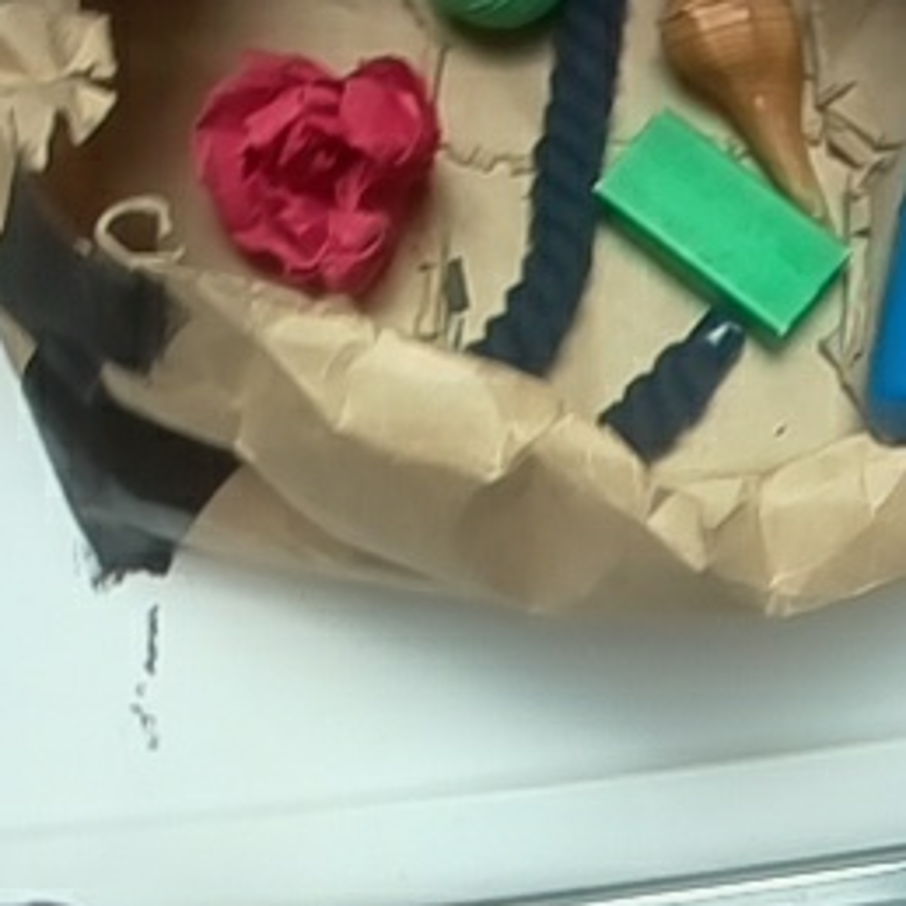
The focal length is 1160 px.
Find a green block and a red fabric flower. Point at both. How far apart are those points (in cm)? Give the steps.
Green block: pixel (718, 218), depth ~ 28.9 cm
Red fabric flower: pixel (313, 159), depth ~ 27.0 cm
Difference across the image ~ 9.9 cm
Depth difference = 28.9 - 27.0 = 1.9 cm
Total distance = sqrt(difference across the image**2 + depth difference**2) = sqrt(9.9**2 + 1.9**2) = 10.1 cm
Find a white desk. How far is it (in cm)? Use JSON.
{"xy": [641, 690], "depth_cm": 29.7}
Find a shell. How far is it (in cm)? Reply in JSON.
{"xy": [739, 40], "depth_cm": 28.3}
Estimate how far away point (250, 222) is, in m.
0.283
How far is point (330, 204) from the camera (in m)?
0.279
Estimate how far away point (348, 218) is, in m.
0.277
